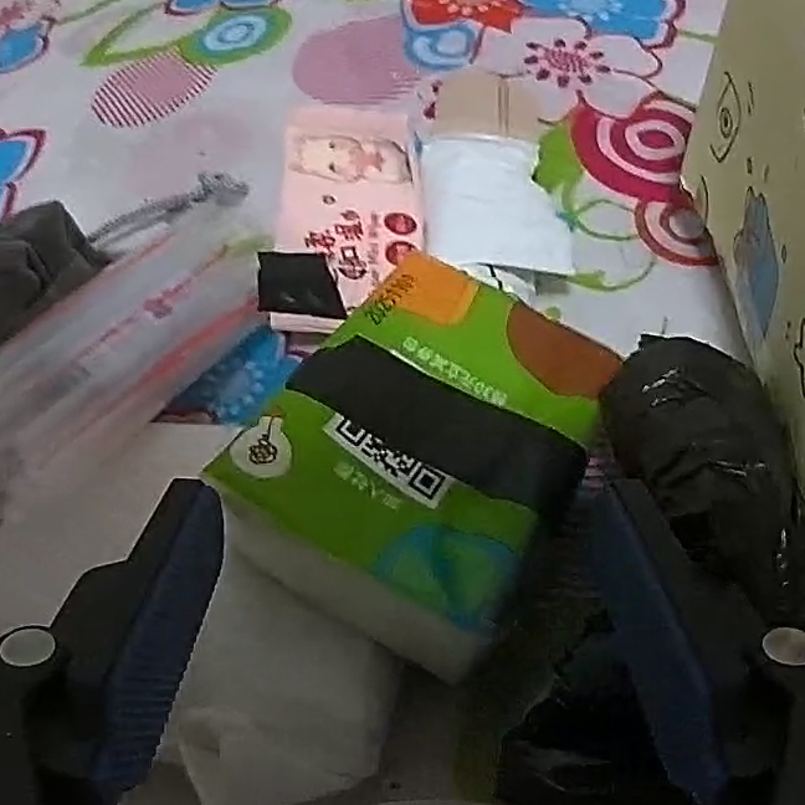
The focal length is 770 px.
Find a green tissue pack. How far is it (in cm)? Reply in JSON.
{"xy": [413, 434], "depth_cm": 13.1}
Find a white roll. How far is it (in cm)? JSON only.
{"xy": [487, 185], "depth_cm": 20.4}
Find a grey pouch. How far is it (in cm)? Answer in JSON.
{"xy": [3, 272], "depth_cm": 16.1}
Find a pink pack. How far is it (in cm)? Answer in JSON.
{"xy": [350, 198], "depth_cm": 20.8}
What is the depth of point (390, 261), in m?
0.190
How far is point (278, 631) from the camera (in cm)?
12.0
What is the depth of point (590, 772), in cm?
9.5
